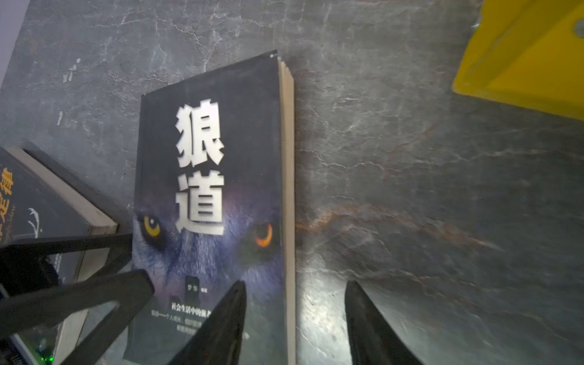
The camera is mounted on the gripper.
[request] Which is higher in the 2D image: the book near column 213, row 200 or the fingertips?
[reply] The book near column 213, row 200
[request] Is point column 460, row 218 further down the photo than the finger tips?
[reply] No
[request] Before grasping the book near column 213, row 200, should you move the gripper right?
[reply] No
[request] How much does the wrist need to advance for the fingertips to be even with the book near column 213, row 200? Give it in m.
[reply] ~0.067 meters
